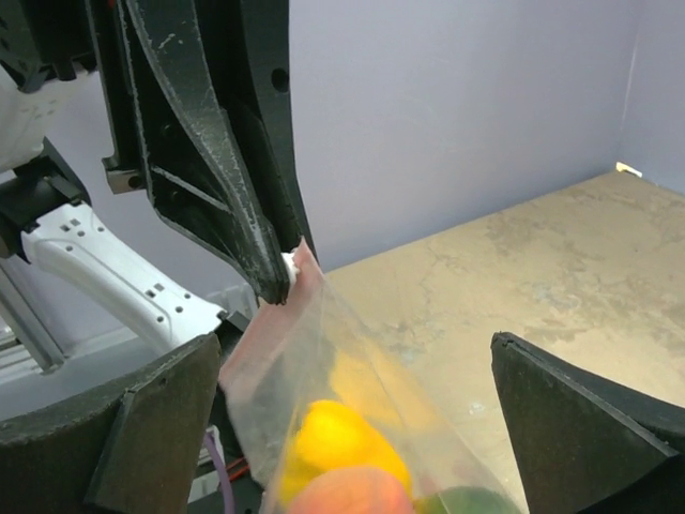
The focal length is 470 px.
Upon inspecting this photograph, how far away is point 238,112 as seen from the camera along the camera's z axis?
18.3cm

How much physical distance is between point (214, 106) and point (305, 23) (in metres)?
0.506

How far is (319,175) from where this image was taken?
0.708 metres

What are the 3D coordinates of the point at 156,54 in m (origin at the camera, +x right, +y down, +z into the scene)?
(-0.062, -0.068, 0.159)

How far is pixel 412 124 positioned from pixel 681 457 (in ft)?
2.304

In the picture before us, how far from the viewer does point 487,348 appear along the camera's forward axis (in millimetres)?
551

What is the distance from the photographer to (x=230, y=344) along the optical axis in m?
0.427

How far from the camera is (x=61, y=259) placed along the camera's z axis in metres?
0.431

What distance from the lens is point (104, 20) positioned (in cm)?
17.4

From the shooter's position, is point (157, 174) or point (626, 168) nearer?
point (157, 174)

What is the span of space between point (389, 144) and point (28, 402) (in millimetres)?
617

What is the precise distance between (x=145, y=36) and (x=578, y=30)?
2.578 ft

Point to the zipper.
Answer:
(263, 332)

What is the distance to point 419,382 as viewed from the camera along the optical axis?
0.530 m

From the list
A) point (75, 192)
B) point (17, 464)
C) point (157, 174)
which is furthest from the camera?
point (75, 192)

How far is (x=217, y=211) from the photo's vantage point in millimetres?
191

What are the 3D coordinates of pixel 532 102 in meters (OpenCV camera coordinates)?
(0.319, -0.259, 0.766)

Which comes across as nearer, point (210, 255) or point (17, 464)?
point (17, 464)
